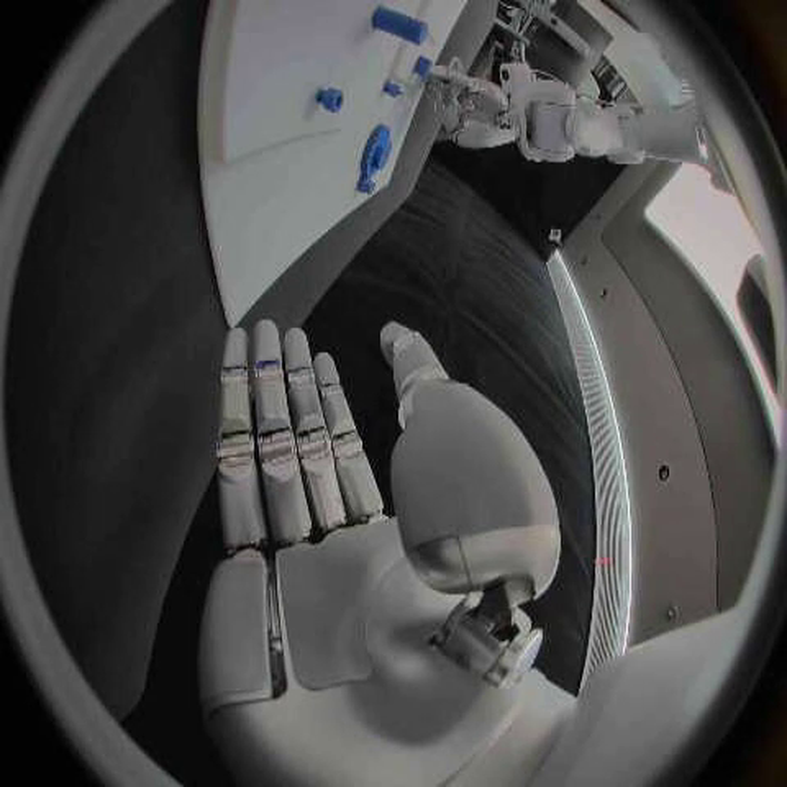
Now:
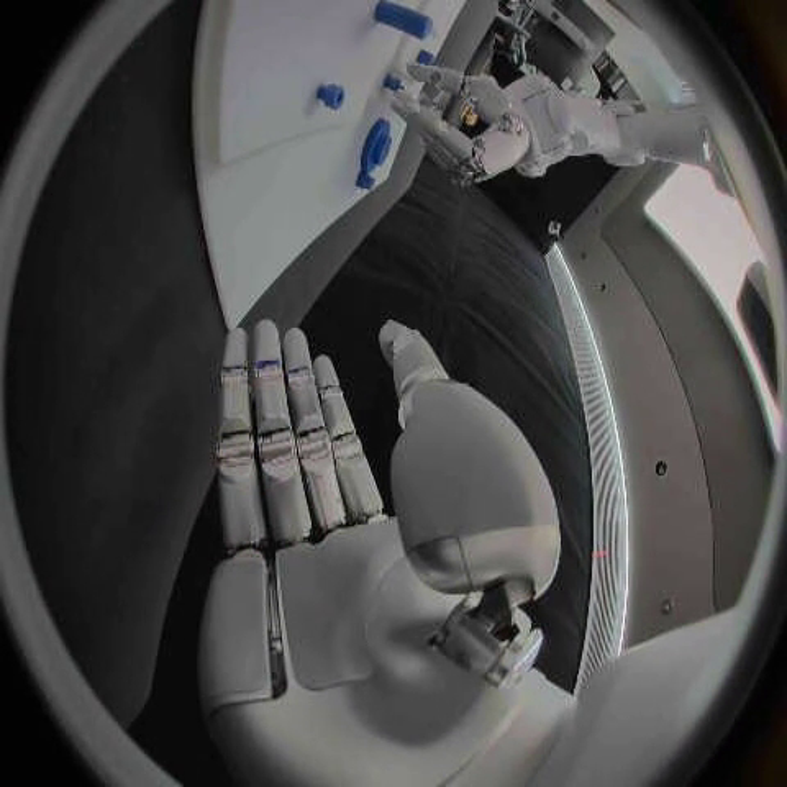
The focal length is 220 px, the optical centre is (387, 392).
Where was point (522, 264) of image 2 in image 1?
[522, 271]
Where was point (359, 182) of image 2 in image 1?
[360, 186]
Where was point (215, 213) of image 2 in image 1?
[218, 211]
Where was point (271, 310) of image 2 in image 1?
[271, 310]
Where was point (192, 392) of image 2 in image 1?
[192, 389]
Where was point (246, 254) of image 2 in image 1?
[248, 253]
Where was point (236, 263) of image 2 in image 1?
[238, 261]
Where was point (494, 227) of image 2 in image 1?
[495, 233]
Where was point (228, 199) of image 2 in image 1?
[231, 197]
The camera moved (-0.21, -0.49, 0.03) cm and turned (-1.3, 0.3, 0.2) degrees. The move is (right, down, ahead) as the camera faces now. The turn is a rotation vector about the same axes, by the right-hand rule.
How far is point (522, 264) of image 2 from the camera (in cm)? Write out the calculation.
Same point in image 1: (522, 271)
Lens distortion: too large to triangulate
Depth by eye ≈ 130.4 cm
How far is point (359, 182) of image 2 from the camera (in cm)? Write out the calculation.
Same point in image 1: (360, 186)
Lens distortion: small
Corrected for the turn = (360, 186) rotated by (1.3, -0.3, -0.2) degrees = (357, 176)
Parallax in y = 176 - 182 = -6 px, too small to triangulate
Depth by eye ≈ 23.9 cm
